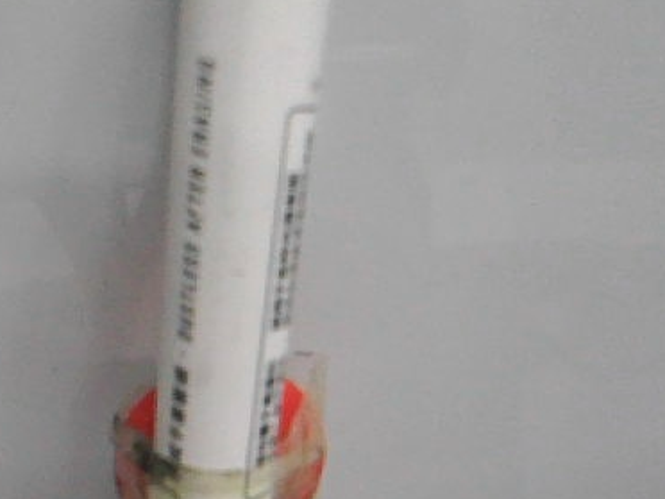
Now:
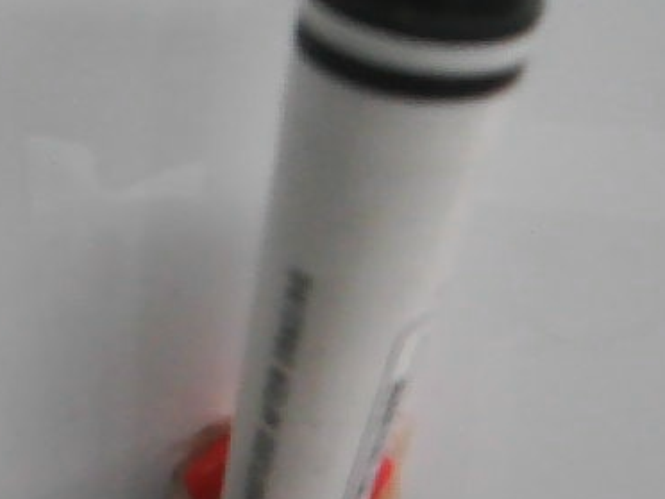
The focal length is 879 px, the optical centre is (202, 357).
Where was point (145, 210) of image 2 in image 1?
[99, 181]
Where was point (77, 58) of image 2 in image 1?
[33, 62]
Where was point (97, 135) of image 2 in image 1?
[54, 121]
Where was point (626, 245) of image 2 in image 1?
[491, 187]
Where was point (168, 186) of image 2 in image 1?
[114, 160]
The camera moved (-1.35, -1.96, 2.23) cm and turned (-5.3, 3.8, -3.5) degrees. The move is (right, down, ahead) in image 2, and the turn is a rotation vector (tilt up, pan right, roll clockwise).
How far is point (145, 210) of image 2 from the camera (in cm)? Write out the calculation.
In image 1: (99, 181)
Lens distortion: small
Corrected for the turn = (99, 181) rotated by (5.3, -3.8, 3.5) degrees = (50, 84)
Disparity in y = 84 - 210 = -126 px
Pixels from centre = 84 - 357 = -273 px
Depth = (focal length * move down - pixels from centre * move ahead) / disparity = (879 * (-1.96) - (-273) * 2.23) / (-126) = (-1722.84 - (-608.79)) / (-126) = -1114.05 / (-126) = 8.8 cm
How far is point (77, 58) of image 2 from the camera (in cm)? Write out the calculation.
In image 1: (33, 62)
Lens distortion: small
Corrected for the turn = (33, 62) rotated by (5.3, -3.8, 3.5) degrees = (-14, -49)
Disparity in y = -49 - 58 = -107 px
Pixels from centre = -49 - 357 = -406 px
Depth = (focal length * move down - pixels from centre * move ahead) / disparity = (879 * (-1.96) - (-406) * 2.23) / (-107) = (-1722.84 - (-905.38)) / (-107) = -817.46 / (-107) = 7.6 cm
